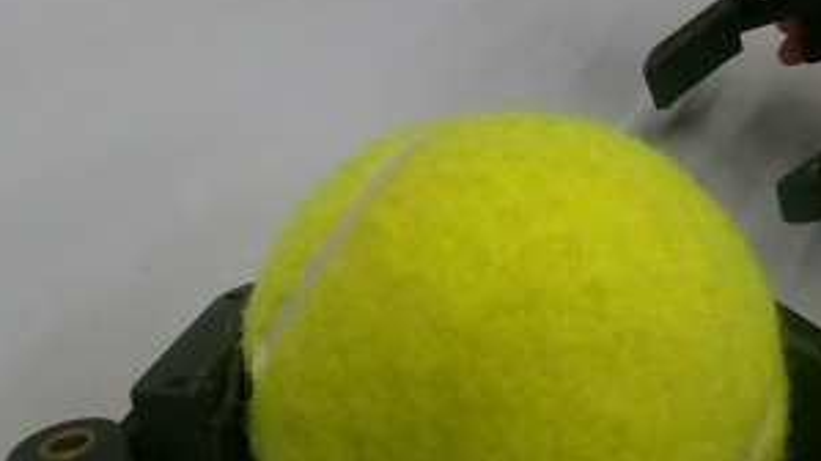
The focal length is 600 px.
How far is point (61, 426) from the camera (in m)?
0.071
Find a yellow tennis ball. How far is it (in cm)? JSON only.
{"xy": [512, 344], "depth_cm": 5.8}
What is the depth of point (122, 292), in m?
0.175
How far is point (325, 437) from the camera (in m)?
0.064
